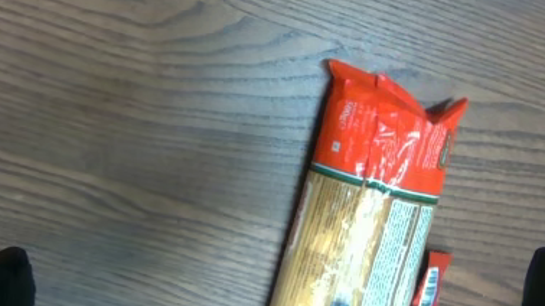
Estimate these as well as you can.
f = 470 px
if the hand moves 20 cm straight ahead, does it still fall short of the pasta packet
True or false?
False
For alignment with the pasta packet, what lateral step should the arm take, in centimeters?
About 5.3 cm to the right, I think.
